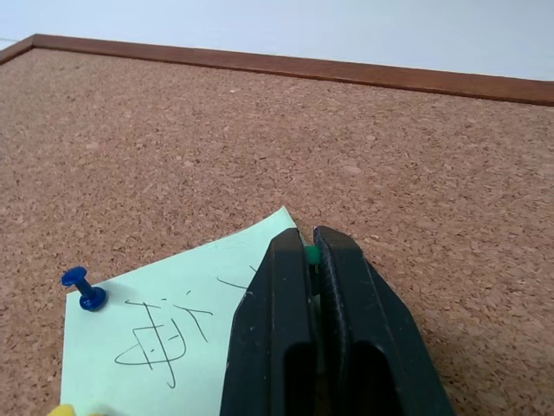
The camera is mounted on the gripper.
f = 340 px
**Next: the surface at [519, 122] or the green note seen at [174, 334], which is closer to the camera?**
The green note seen at [174, 334].

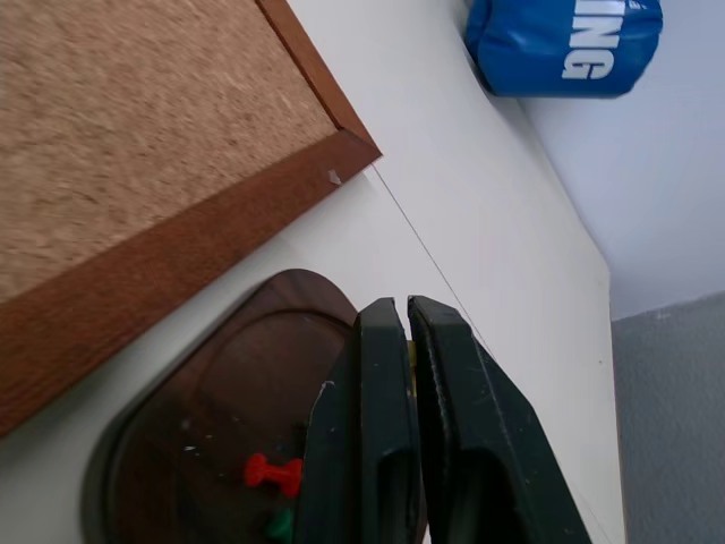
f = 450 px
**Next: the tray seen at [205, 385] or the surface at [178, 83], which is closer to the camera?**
The tray seen at [205, 385].

